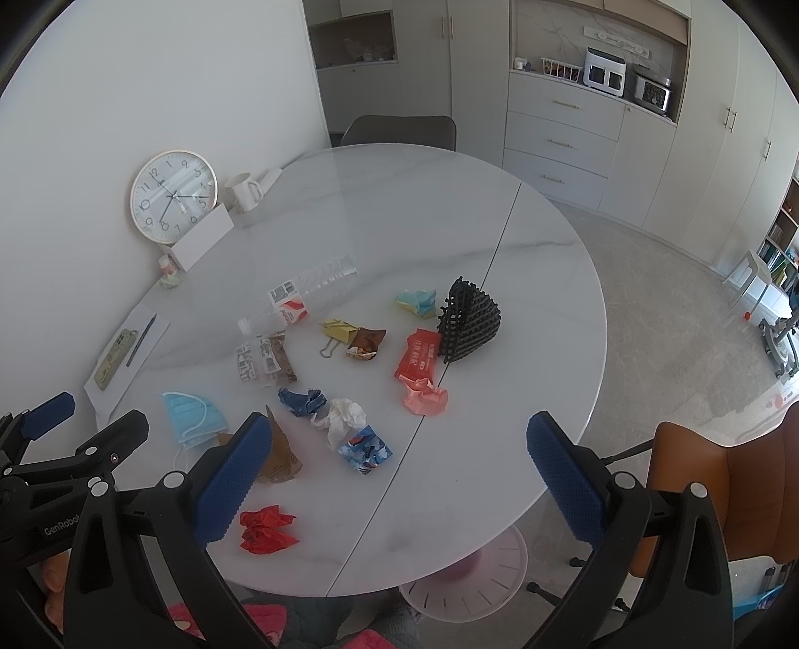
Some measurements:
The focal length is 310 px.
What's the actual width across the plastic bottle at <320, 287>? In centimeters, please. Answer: ~6.6 cm.
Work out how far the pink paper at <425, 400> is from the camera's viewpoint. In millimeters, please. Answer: ~407 mm.
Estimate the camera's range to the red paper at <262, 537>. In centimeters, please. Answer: ~28.3 cm.
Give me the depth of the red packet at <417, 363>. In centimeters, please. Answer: ~42.6 cm.
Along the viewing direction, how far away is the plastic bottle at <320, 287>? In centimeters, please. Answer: ~48.8 cm.
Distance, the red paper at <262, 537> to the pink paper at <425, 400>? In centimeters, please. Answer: ~28.7 cm.
